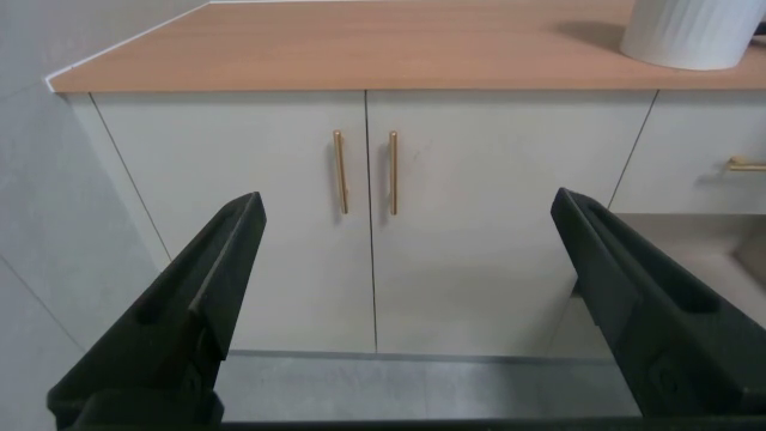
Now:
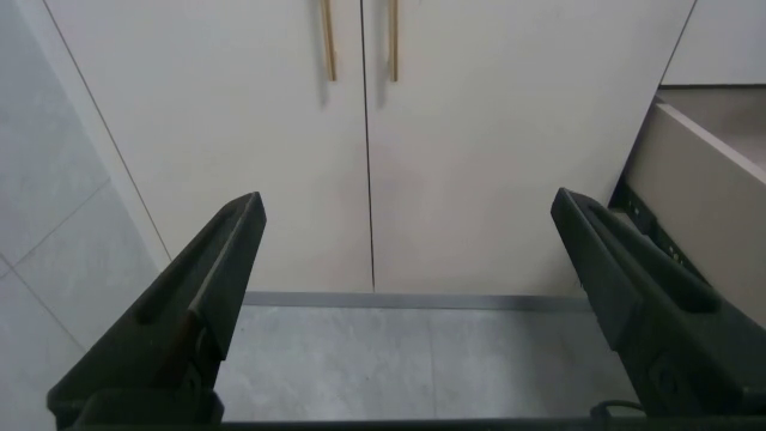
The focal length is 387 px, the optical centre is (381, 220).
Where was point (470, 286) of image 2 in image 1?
[459, 349]
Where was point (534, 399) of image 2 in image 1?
out of view
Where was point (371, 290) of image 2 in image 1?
[373, 350]
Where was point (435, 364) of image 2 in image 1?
[428, 414]
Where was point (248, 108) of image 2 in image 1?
[274, 225]
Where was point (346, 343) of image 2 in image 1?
[352, 392]
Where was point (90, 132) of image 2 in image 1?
[143, 238]
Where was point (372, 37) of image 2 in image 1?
[377, 181]
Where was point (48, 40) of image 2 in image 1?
[116, 178]
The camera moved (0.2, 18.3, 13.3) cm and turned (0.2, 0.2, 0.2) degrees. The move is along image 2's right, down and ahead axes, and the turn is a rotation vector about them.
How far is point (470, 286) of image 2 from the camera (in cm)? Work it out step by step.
In image 1: (459, 349)
Lens distortion: small
Corrected for the turn = (459, 349) rotated by (-0.2, -0.2, -0.2) degrees = (458, 350)
Shift in y = 350 - 286 = 64 px
Pixels from centre = 350 - 220 = 130 px
Depth = (focal length × move down - pixels from centre × move ahead) / shift = (387 × 18.3 - 130 × 13.3) / 64 = (7082.1 - 1729) / 64 = 5353.1 / 64 = 83.6 cm
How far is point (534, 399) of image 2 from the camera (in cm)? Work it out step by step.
In image 1: out of view, so can't triangulate
Estimated depth ≈ 77.4 cm
